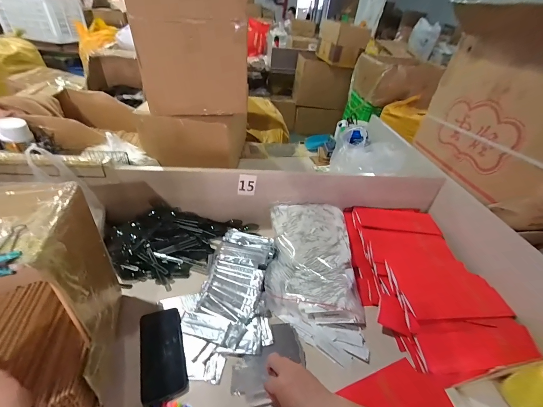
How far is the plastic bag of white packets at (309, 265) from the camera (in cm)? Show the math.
Edges: (316, 203), (316, 323)
True size ≈ 33.1 cm
Size in the image = 323 − 203 = 120 px
Focal length ≈ 250 px
Distance from the camera = focal length × true size ÷ size in the image = 250 × 33.1 ÷ 120 = 69.0 cm
